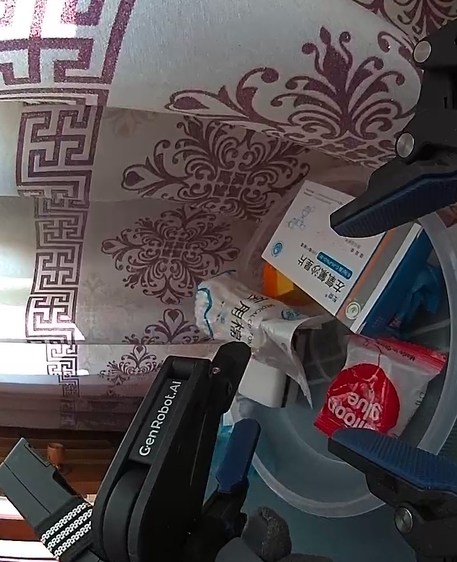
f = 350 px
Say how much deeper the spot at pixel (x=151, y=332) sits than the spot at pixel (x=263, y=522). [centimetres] 21.8
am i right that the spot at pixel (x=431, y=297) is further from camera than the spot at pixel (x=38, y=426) nope
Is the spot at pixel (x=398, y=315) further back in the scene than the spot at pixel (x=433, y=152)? yep
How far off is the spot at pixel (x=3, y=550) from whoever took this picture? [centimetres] 102.7
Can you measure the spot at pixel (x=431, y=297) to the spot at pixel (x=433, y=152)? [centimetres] 11.7
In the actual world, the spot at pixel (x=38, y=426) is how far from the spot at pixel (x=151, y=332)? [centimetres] 92.2
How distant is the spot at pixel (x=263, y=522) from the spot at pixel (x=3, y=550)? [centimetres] 183.6
